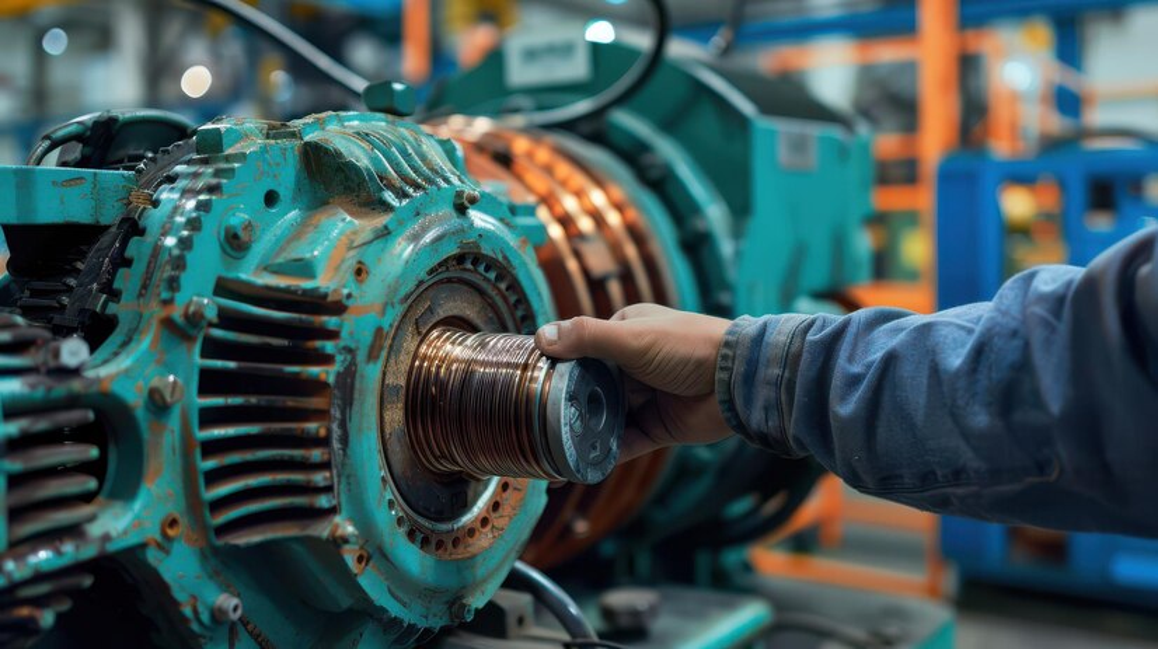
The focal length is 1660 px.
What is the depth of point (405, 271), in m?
1.173
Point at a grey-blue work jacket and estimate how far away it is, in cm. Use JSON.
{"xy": [973, 395], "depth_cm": 114.0}
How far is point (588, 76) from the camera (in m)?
1.916
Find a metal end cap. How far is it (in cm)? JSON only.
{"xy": [585, 419], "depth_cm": 122.8}
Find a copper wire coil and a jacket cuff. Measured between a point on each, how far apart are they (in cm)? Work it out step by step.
Copper wire coil: at (583, 285), depth ≈ 158.6 cm
Jacket cuff: at (760, 379), depth ≈ 126.6 cm
Difference in the image plane ≈ 15.6 cm
Depth difference = 158.6 - 126.6 = 32.0 cm
Straight-line distance = √(difference in the image plane² + depth difference²) = √(15.6² + 32.0²) = 35.6 cm
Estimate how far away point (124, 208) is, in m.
1.177
